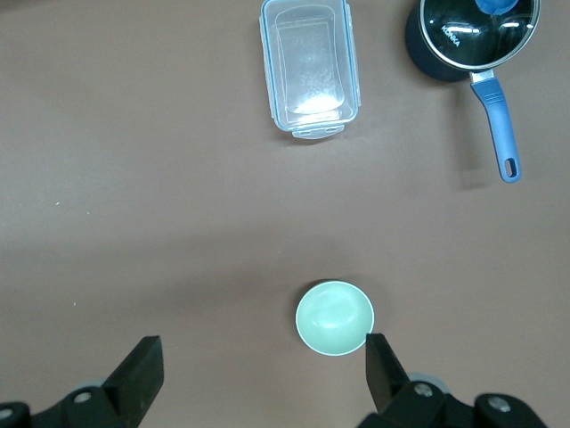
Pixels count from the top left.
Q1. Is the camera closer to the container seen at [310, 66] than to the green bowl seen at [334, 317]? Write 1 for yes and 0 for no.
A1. 1

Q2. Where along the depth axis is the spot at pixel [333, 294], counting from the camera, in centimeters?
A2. 63.5 centimeters

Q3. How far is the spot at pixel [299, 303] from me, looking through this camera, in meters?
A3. 0.615 meters

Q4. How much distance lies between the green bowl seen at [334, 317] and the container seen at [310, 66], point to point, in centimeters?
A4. 44.2 centimeters

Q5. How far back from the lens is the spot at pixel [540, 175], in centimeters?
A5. 60.3 centimeters

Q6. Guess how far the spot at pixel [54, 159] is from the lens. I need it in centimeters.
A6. 62.5 centimeters

